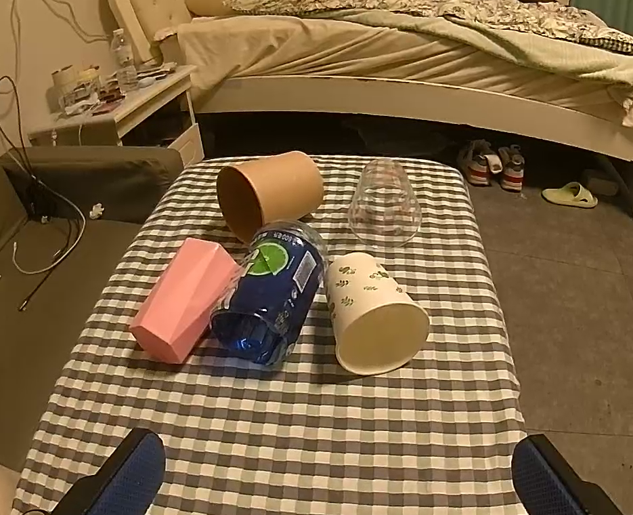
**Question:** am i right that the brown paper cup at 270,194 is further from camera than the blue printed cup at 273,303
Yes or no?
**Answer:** Yes

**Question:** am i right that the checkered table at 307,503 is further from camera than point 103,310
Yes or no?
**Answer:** No

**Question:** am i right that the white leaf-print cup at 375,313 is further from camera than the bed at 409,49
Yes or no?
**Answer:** No

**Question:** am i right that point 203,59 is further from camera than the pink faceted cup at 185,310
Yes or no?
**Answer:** Yes

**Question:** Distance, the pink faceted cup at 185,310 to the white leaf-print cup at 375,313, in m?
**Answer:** Roughly 0.15 meters

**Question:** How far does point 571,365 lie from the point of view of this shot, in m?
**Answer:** Roughly 0.88 meters

